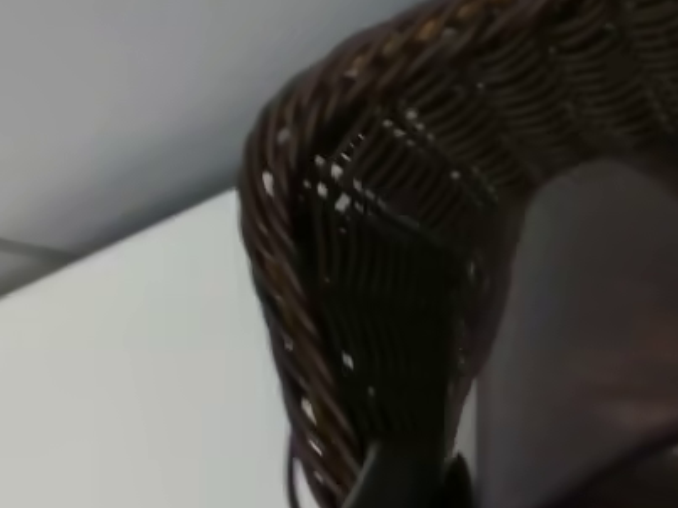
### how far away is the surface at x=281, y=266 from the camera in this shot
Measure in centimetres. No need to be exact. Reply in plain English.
The surface at x=281, y=266 sits 25 centimetres from the camera.

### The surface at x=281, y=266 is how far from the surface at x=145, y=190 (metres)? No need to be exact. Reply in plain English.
distance from the surface at x=145, y=190 to the surface at x=281, y=266 is roughly 0.15 metres

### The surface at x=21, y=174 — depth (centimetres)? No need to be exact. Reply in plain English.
The surface at x=21, y=174 is at a depth of 36 centimetres.

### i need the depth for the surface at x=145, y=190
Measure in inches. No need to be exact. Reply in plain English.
The surface at x=145, y=190 sits 15 inches from the camera.

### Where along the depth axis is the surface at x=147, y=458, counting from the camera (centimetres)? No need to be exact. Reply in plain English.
The surface at x=147, y=458 is at a depth of 36 centimetres.

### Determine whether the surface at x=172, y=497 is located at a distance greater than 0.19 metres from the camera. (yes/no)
Yes.

